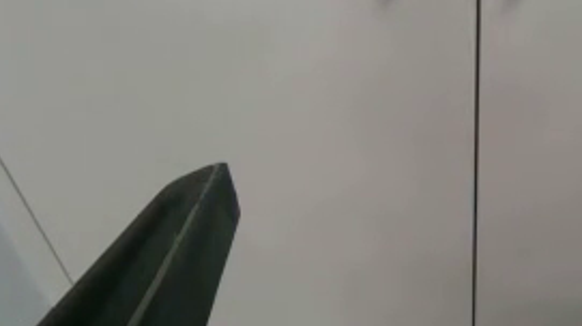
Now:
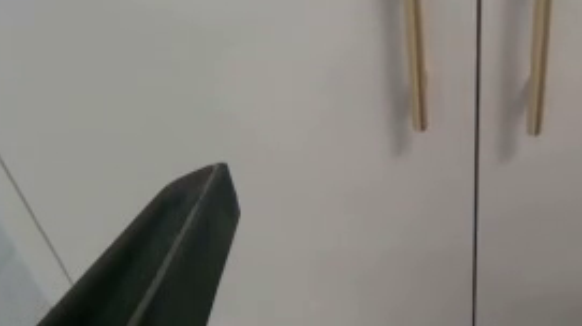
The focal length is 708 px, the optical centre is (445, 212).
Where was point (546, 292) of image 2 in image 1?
[558, 189]
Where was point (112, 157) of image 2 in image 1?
[47, 9]
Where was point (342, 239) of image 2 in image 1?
[321, 118]
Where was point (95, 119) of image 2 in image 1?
out of view
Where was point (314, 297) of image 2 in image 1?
[291, 197]
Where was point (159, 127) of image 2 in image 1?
out of view
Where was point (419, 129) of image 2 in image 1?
out of view
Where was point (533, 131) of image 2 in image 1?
out of view
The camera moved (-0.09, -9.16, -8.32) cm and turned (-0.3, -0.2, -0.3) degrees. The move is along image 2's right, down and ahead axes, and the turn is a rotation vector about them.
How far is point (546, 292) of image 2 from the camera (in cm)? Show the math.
In image 1: (558, 189)
Lens distortion: small
Without the rotation = (558, 189) rotated by (0.3, 0.2, 0.3) degrees = (561, 186)
Parallax in y = 186 − 292 = -106 px
Pixels from centre = 186 − 212 = -26 px
Depth = (focal length × move down − pixels from centre × move ahead) / parallax = (708 × (-9.16) − (-26) × (-8.32)) / (-106) = (-6485.28 − 216.32) / (-106) = -6701.6 / (-106) = 63.2 cm
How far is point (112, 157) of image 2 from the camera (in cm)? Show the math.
In image 1: (47, 9)
Lens distortion: small
Without the rotation = (47, 9) rotated by (0.3, 0.2, 0.3) degrees = (51, 3)
Parallax in y = 3 − 157 = -154 px
Pixels from centre = 3 − 212 = -209 px
Depth = (focal length × move down − pixels from centre × move ahead) / parallax = (708 × (-9.16) − (-209) × (-8.32)) / (-154) = (-6485.28 − 1738.88) / (-154) = -8224.16 / (-154) = 53.4 cm
